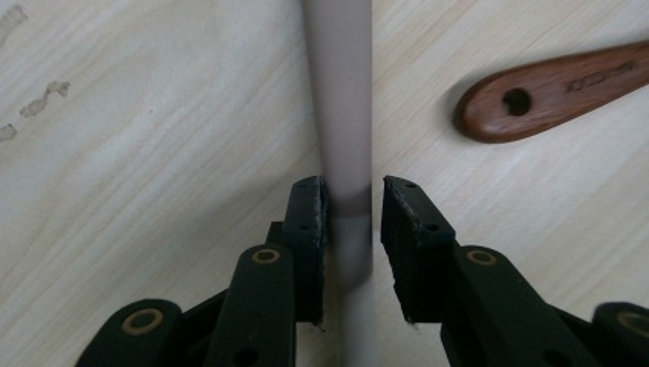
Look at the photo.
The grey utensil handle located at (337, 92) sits 3.3 inches from the camera.
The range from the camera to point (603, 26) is 4.8 inches.
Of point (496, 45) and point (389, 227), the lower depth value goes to point (389, 227).
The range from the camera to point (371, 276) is 3.9 inches.
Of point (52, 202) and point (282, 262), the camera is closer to point (282, 262).
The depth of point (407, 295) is 3.1 inches.
